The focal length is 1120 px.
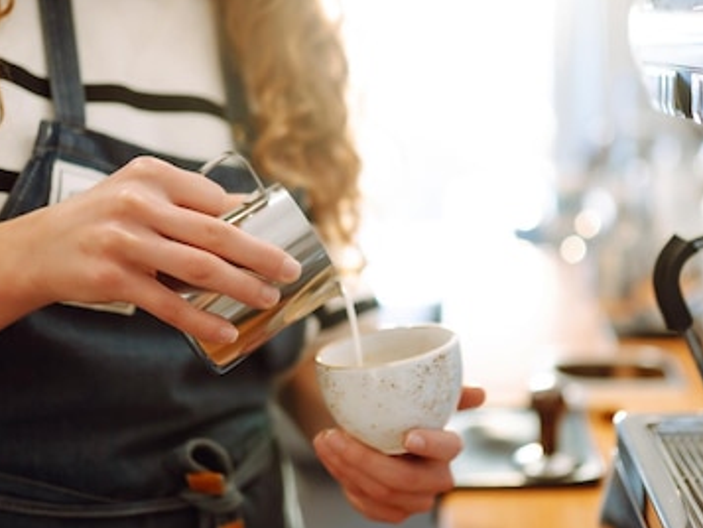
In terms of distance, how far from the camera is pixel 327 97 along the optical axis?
3.86 feet

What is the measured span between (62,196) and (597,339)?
5.04ft

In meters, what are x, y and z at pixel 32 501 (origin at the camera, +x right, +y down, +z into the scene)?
(-0.27, 0.20, 0.94)

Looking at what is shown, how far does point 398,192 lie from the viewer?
5.07 meters

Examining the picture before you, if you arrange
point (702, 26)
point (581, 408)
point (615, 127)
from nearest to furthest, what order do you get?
point (702, 26) → point (581, 408) → point (615, 127)

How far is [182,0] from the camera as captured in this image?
1.11 m

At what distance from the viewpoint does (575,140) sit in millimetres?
4817

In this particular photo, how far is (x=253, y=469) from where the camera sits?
1.07 meters

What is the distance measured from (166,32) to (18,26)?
16 centimetres

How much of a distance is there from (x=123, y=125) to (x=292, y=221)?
1.02ft

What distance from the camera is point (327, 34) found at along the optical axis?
1.21 meters

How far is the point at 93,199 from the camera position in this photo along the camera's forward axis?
70 centimetres

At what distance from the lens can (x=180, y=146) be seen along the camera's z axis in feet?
3.37

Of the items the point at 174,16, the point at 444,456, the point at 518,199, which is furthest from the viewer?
the point at 518,199

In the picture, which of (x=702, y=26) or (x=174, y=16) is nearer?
(x=702, y=26)

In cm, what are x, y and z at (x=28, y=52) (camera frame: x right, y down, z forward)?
(-28, -18, 96)

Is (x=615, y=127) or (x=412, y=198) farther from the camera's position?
(x=412, y=198)

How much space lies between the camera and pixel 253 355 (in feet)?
3.43

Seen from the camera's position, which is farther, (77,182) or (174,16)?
(174,16)

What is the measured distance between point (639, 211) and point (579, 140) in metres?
2.05

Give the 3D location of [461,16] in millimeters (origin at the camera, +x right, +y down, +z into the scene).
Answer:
(485, -1087, 4908)

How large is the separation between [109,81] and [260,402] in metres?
0.34

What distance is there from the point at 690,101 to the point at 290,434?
2287mm
